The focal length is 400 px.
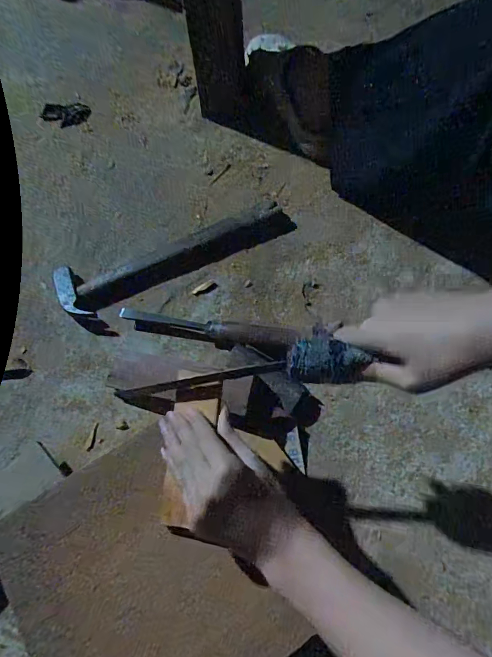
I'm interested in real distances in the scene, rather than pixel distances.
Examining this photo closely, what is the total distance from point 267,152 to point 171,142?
0.158 meters

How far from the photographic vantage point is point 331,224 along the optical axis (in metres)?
0.590

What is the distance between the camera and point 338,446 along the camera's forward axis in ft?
1.547

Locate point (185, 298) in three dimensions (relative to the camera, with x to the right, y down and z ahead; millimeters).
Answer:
(-84, -42, 556)

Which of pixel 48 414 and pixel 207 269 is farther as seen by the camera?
pixel 207 269

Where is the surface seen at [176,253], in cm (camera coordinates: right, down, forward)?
(-10.3, -11.0, 59.2)

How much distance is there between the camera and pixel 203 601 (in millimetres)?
337

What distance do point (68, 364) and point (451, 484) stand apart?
1.591 ft

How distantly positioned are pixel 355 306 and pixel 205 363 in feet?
0.702

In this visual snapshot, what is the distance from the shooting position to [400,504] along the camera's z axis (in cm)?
44.5

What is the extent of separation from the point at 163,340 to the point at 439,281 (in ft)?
1.243

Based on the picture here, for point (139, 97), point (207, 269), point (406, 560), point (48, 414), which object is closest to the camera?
point (406, 560)

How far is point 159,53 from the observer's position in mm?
725

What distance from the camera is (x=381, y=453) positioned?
0.466 metres

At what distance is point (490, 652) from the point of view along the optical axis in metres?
0.382

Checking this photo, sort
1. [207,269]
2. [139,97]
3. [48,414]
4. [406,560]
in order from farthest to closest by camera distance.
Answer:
1. [139,97]
2. [207,269]
3. [48,414]
4. [406,560]

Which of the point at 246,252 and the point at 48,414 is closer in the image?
the point at 48,414

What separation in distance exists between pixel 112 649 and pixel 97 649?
1.1cm

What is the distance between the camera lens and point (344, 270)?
562 millimetres

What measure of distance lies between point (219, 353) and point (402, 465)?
255mm

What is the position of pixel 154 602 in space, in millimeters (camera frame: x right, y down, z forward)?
(-77, 231, 339)

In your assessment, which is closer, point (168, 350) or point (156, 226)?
point (168, 350)

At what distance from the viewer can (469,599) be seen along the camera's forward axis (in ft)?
1.320
